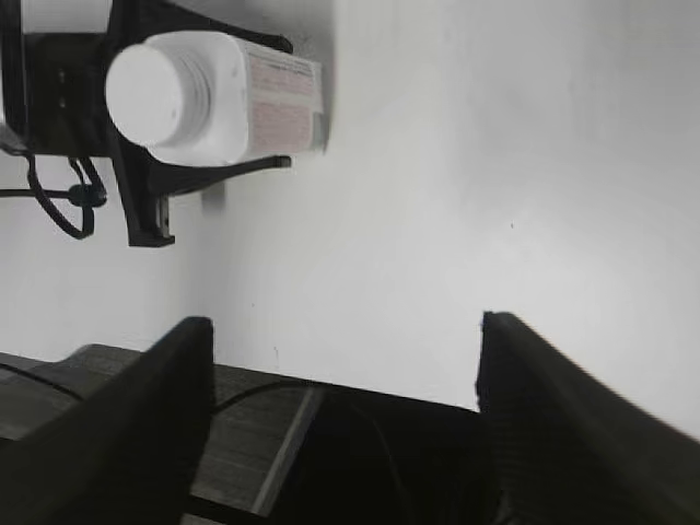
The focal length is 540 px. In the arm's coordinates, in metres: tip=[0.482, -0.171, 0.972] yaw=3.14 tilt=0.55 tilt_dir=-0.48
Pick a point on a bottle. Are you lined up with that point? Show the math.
Bottle: pixel (247, 103)
Where the gripper would land: (512, 231)
Offset right in the image ~ -0.103 m
Offset up in the image ~ 0.065 m
Image right, in the arm's axes = (cos(yaw), sin(yaw)) = (cos(3.14), sin(3.14)) = (-1.000, 0.002)
Image up, in the arm's axes = (-sin(yaw), cos(yaw)) = (-0.002, -1.000)
Move = offset right * image right + offset up * image up = -0.103 * (-1.000, 0.002) + 0.065 * (-0.002, -1.000) = (0.103, -0.065) m
Goal = tip + move = (0.482, -0.171) + (0.103, -0.065) = (0.585, -0.236) m
Distance to move = sqrt(0.103**2 + (-0.065)**2) = 0.122 m
Lined up (within 0.02 m)? 0.122 >= 0.02, so no
